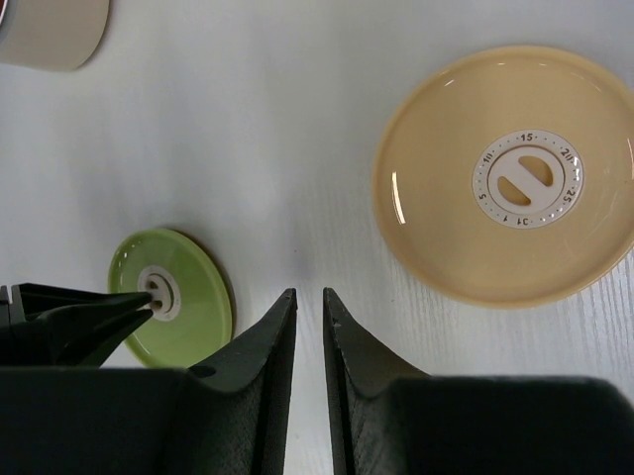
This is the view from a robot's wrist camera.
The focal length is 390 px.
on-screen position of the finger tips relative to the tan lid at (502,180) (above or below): below
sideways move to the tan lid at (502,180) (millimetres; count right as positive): 86
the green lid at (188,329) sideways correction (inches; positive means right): -3.5
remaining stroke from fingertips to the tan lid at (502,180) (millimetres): 50
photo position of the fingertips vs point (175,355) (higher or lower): higher
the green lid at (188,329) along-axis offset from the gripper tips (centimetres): 5.1
